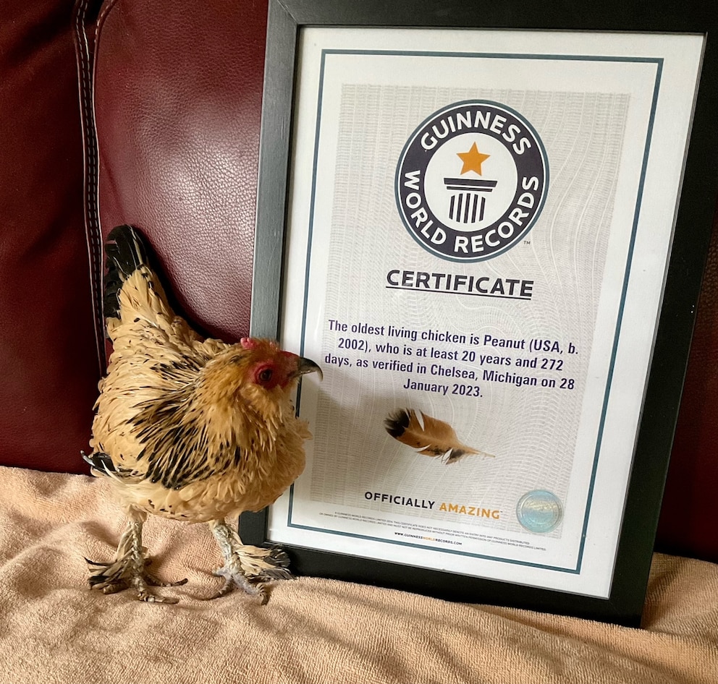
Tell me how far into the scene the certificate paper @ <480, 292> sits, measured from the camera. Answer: 44.2 cm.
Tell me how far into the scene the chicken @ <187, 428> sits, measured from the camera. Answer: 41.7 cm.
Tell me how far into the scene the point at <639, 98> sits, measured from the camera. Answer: 41.3 cm.
